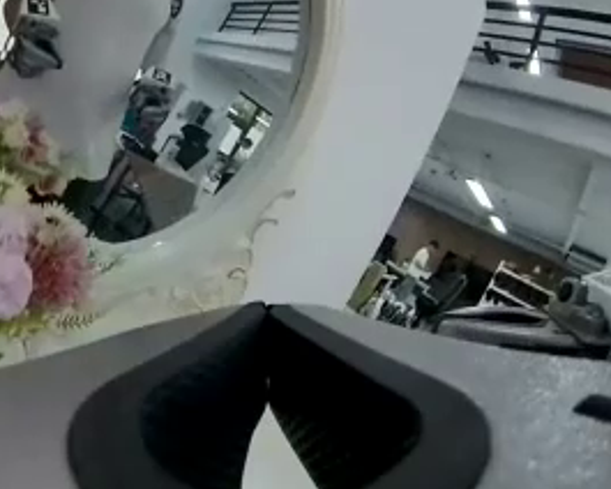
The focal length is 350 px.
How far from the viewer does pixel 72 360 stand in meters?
0.074

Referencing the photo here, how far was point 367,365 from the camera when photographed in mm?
81

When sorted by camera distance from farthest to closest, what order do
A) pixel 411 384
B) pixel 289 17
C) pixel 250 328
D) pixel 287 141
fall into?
pixel 287 141 → pixel 289 17 → pixel 250 328 → pixel 411 384

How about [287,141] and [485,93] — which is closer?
[287,141]

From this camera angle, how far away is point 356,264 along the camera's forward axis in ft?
3.375

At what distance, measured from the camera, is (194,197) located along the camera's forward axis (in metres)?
0.503

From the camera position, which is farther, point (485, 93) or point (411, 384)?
point (485, 93)

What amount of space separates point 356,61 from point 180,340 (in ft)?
2.003

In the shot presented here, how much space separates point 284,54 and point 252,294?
442 mm

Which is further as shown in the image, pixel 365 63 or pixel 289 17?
pixel 365 63

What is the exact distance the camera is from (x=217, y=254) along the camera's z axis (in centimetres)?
55.4

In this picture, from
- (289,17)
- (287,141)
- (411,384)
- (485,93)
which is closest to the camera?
(411,384)

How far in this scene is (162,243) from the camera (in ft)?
1.619

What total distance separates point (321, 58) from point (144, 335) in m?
0.510

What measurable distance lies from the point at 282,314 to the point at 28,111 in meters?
0.412

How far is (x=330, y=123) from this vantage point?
0.600 m

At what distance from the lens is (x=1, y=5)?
0.674 ft

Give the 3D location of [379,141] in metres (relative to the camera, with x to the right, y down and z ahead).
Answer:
(0.175, -0.230, 0.780)

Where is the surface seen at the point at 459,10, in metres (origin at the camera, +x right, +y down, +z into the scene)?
(0.485, -0.652, 0.839)

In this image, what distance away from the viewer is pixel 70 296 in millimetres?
237

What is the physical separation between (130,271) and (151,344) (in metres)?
0.428

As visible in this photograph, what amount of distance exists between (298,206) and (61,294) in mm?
467

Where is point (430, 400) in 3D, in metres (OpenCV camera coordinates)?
(0.024, 0.031, 0.069)
